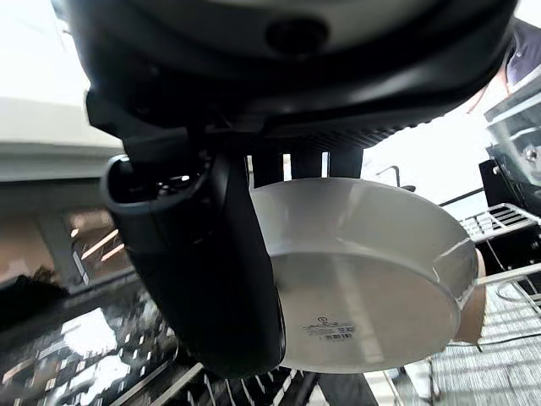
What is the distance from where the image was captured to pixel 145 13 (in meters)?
0.045

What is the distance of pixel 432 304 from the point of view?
0.356ft

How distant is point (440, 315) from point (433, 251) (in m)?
0.035

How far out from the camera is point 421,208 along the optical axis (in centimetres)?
9.9

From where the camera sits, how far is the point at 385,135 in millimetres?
70

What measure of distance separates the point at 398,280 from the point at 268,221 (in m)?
0.054

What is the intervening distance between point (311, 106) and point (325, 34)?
1.4 centimetres

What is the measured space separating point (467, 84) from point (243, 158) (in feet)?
0.174

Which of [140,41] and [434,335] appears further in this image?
[434,335]

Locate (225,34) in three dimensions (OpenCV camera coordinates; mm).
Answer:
(-8, -32, 46)

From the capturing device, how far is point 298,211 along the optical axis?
0.316 ft

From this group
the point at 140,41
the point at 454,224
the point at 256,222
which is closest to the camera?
the point at 140,41

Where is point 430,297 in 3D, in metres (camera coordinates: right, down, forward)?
(0.066, 0.035, 0.105)

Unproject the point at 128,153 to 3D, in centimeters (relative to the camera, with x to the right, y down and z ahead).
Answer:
(-3.3, -1.4, 6.0)

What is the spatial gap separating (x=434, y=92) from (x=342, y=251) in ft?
0.171

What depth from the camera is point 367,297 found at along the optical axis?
0.349 feet

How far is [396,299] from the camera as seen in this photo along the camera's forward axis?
0.106 metres

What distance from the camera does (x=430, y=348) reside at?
0.138 m

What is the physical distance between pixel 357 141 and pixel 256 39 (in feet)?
0.134

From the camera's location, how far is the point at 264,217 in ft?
0.313

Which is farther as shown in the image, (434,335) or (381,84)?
(434,335)

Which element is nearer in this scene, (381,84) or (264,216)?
(381,84)

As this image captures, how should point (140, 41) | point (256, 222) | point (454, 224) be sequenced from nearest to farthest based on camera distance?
1. point (140, 41)
2. point (256, 222)
3. point (454, 224)
